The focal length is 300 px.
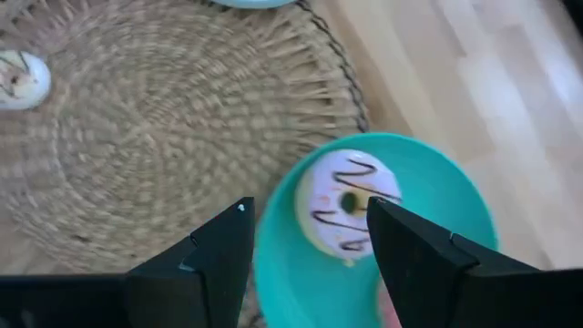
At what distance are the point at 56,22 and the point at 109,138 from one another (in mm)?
119

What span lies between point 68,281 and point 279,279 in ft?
0.694

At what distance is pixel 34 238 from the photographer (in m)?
0.233

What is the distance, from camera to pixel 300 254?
0.241 metres

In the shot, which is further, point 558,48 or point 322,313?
point 558,48

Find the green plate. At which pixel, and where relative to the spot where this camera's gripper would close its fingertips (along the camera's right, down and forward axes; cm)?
(446, 187), offset (12.1, 0.2, 13.8)

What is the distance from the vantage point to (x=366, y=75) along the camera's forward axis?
0.278m

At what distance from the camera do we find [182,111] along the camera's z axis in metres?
0.257

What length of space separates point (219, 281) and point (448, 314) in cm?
5.1

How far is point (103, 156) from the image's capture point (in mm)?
246

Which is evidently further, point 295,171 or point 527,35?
point 527,35

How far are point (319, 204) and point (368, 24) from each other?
189mm

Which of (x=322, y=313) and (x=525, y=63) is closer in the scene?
(x=322, y=313)

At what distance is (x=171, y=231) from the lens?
241 mm

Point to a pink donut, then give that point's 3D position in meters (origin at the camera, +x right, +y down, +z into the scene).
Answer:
(349,206), at (0.044, 0.032, 0.217)

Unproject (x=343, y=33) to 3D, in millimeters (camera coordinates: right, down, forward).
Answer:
(52, -125, 284)

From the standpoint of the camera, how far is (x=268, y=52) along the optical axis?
0.272 m

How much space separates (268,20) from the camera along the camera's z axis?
0.910 feet

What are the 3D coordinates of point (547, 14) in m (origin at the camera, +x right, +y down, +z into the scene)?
(0.269, -0.155, 0.306)
